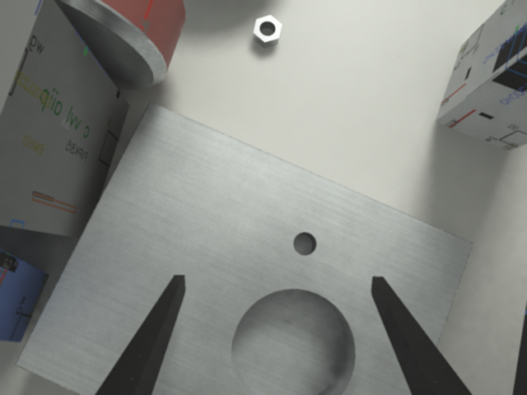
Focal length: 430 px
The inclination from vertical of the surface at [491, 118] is 0 deg.
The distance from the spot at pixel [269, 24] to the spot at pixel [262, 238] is 111mm.
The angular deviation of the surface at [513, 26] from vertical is 0 deg.
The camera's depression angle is 81 deg.
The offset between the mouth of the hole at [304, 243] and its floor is 12mm.
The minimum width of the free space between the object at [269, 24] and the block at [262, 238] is 55mm.
